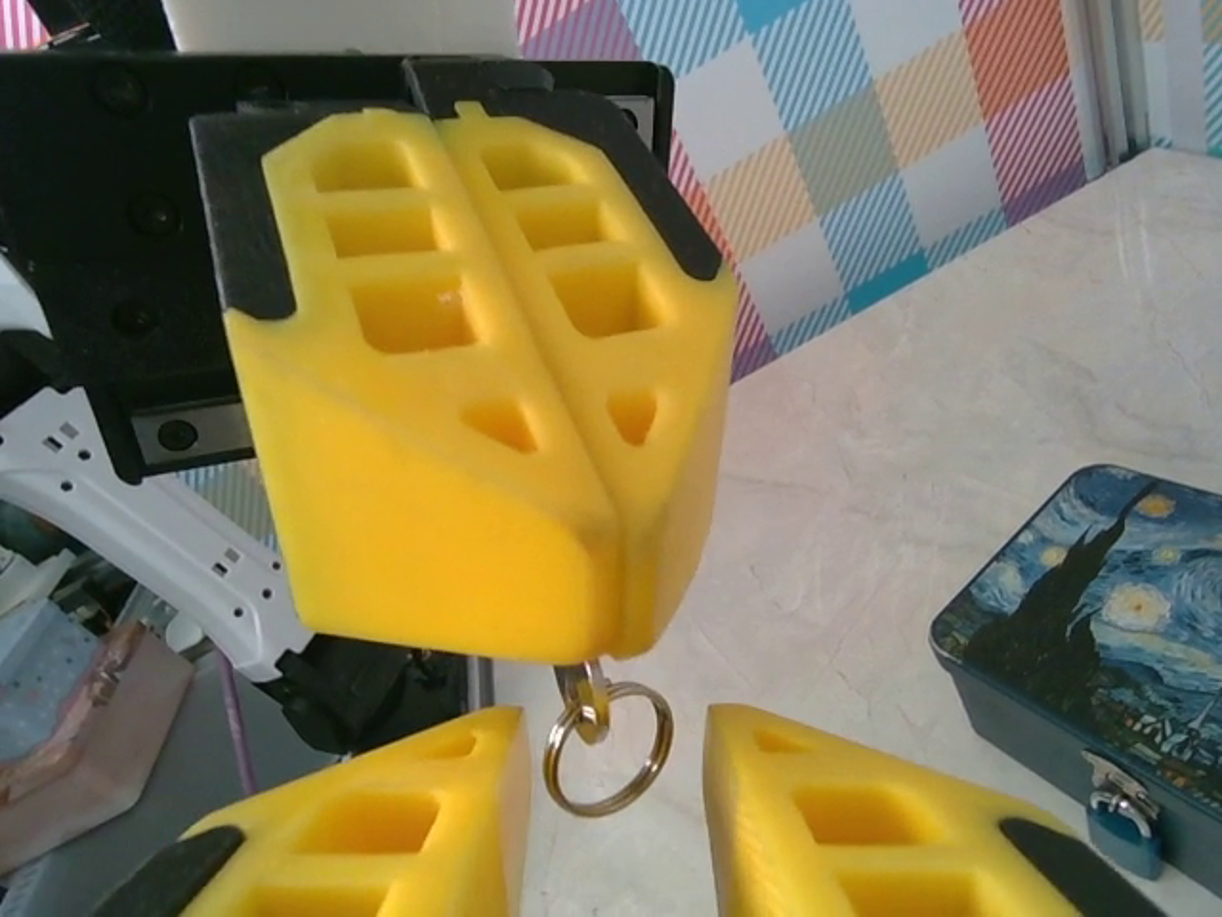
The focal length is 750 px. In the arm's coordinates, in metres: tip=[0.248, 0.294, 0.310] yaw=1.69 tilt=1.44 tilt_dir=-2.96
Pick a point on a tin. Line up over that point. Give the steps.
Tin: pixel (1070, 612)
Spot straight below the gripper: (614, 744)
Offset right in the picture ≈ 0.107 m
Offset up in the picture ≈ 0.163 m
Picture right, in the arm's axes = (cos(yaw), sin(yaw)) = (cos(1.69), sin(1.69)) = (-0.119, 0.993)
Picture up, in the arm's axes = (-sin(yaw), cos(yaw)) = (-0.993, -0.119)
Move = offset right × picture right + offset up × picture up = 0.107 × (-0.119, 0.993) + 0.163 × (-0.993, -0.119) = (-0.175, 0.087) m
New position = tip + move = (0.248, 0.294) + (-0.175, 0.087) = (0.073, 0.381) m
Distance to move = √((-0.175)² + 0.087²) = 0.195 m
Already lined up (within 0.02 m)? 0.195 ≥ 0.02, so no
